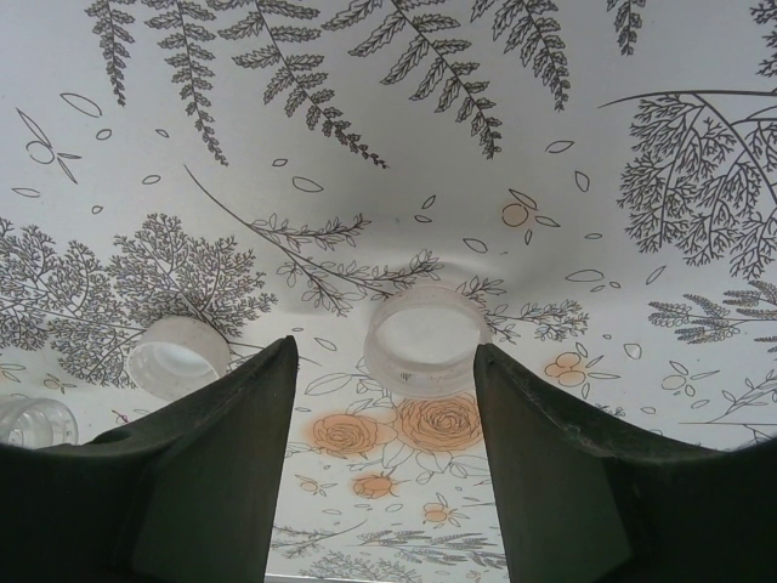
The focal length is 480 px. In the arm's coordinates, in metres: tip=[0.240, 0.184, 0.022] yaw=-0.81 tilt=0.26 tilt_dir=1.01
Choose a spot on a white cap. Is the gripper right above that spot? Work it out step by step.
White cap: at (425, 339)
Spot straight below the gripper: (388, 327)
Offset right in the image: about 0.013 m
Offset up in the image: about -0.005 m
Image right, in the arm's axes = (cos(yaw), sin(yaw)) = (cos(-0.81), sin(-0.81)) = (0.689, -0.724)
Image up, in the arm's axes = (-sin(yaw), cos(yaw)) = (0.724, 0.689)
Move = offset right * image right + offset up * image up = 0.013 * (0.689, -0.724) + (-0.005) * (0.724, 0.689) = (0.005, -0.013) m
New position = tip + move = (0.240, 0.184) + (0.005, -0.013) = (0.245, 0.171) m
Length of the move = sqrt(0.005^2 + (-0.013)^2) = 0.014 m
Lined up (within 0.02 m)? 0.014 < 0.02, so yes
